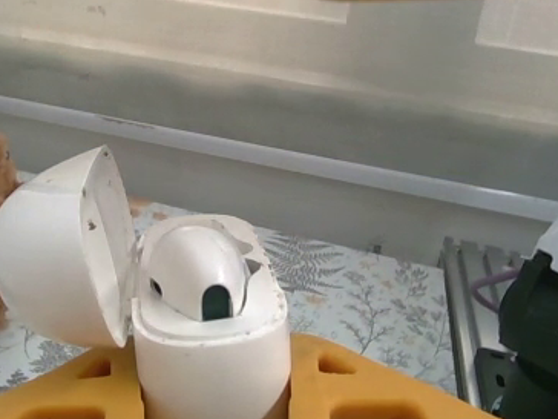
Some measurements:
If you stretched a string from pixel x=68, y=68 straight to the white charging case at pixel x=209, y=372, how long would it be? No need to be exact. Spell it out. Eight hundred sixty millimetres
For this image, determine the depth of the white charging case at pixel x=209, y=372. No need to be exact. Spell it out. Seventy-two millimetres
Depth reading at pixel x=82, y=284? No need to be exact. Spell it out. Seventy-two millimetres
i need the depth for pixel x=230, y=89
No need to be exact. Spell it out. Eight hundred seventeen millimetres
So how far away from us is pixel x=196, y=295 in this picture? No need to be exact. Spell it out. Seventy-five millimetres
At what distance from the camera does pixel x=400, y=301 appear? No need to be exact. Spell it out. Six hundred forty-nine millimetres
Depth reading at pixel x=48, y=226? No need to be exact. Spell it out. Seventy-three millimetres
